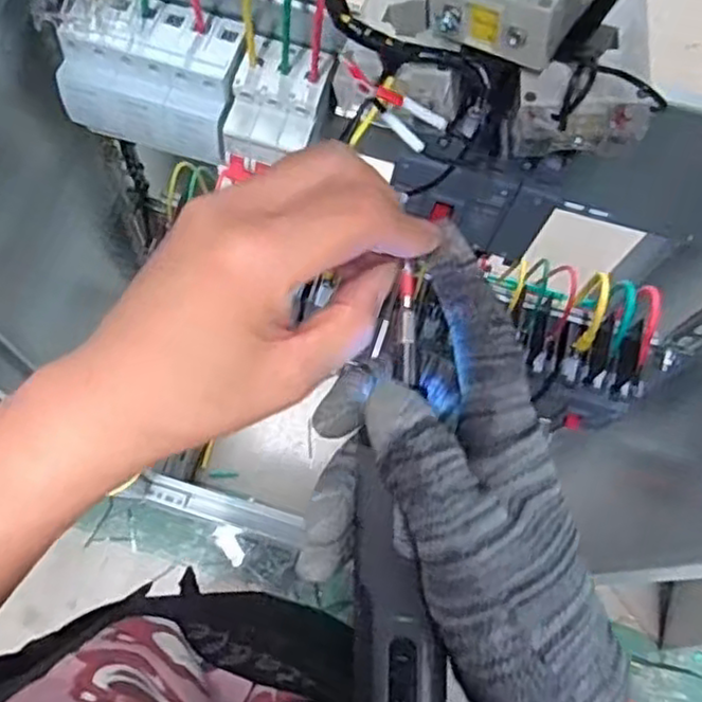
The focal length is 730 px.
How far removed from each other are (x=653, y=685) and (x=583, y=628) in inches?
48.55

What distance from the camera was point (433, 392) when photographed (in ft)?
0.916

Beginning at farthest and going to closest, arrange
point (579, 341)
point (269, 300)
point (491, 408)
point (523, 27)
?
point (579, 341), point (523, 27), point (491, 408), point (269, 300)

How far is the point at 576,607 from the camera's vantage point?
0.234 m

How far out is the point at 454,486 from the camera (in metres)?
0.230

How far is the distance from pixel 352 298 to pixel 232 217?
0.056 metres

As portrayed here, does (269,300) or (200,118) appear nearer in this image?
(269,300)

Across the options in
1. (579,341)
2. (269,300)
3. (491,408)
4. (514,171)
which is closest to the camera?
(269,300)

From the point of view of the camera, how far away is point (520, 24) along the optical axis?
1.064 feet

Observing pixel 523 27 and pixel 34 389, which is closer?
pixel 34 389

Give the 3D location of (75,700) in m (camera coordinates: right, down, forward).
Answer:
(-0.082, 0.103, 0.219)

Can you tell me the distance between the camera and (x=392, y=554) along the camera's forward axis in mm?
255

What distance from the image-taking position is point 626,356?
68.2 centimetres

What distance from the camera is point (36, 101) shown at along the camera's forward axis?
525 millimetres

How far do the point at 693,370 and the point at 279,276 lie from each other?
1.944ft

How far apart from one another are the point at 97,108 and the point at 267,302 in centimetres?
30.8

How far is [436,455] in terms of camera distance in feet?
0.763

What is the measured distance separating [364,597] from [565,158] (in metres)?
0.278

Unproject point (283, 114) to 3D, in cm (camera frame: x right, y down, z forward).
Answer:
(-4.2, -14.7, 44.7)

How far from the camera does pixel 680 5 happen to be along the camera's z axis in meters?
1.535

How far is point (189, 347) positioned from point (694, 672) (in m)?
1.337

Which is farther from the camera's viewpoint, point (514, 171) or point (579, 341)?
point (579, 341)

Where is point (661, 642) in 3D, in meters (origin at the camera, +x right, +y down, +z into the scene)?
(0.522, 0.489, 1.302)
